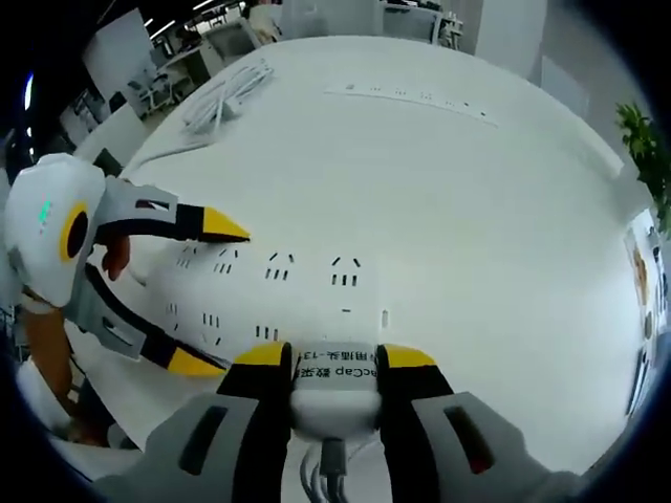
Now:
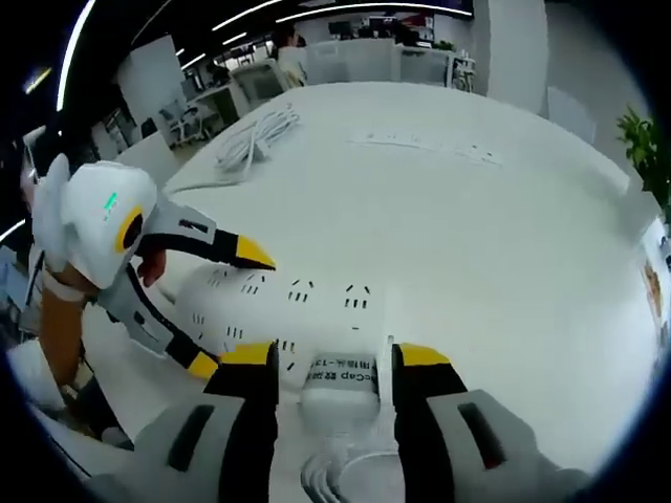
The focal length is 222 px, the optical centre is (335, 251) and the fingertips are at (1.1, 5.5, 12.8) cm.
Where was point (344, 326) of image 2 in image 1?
[332, 308]
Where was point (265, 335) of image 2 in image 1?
[244, 323]
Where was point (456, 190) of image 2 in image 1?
[448, 147]
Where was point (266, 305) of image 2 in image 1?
[242, 286]
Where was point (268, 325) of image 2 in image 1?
[247, 310]
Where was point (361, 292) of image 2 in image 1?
[349, 266]
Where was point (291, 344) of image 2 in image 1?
[275, 331]
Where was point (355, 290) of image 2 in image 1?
[343, 264]
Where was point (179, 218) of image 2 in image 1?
[136, 199]
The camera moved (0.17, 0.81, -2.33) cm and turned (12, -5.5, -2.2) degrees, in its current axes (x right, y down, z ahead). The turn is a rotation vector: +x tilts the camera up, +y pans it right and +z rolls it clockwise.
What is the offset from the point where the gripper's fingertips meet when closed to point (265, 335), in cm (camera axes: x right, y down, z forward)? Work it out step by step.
Match in image 1: (244, 323)
Lens distortion: too large to triangulate
Estimated depth ≈ 15.8 cm
Right of the camera ≈ -5.4 cm
Down from the camera ≈ 6.6 cm
Offset = (right, down, depth) − fingertips = (-5.4, 6.6, 15.8) − (1.1, 5.5, 12.8) = (-6.5, 1.1, 3.0) cm
If I closed now, would that point be between the fingertips? no
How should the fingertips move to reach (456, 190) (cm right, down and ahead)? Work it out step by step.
Match in image 1: (448, 147)
Lens distortion: large, but it mostly cancels out here
Corrected for the turn = (448, 147) rotated by (-12, 5.5, 2.2) degrees = (470, 200)
Parallax in x = 470 − 456 = 14 px
Pixels from centre = 470 − 335 = 135 px
Depth = (focal length × move right − pixels from centre × move ahead) ÷ parallax = (222 × 0.17 − 135 × (-2.33)) ÷ 14 = (37.74 − (-314.55)) ÷ 14 = 352.29 ÷ 14 = 25.2 cm
Right of the camera ≈ 16.0 cm
Down from the camera ≈ -8.0 cm
Offset = (right, down, depth) − fingertips = (16.0, -8.0, 25.2) − (1.1, 5.5, 12.8) = (14.9, -13.5, 12.4) cm
If I closed now, would that point be between the fingertips? no
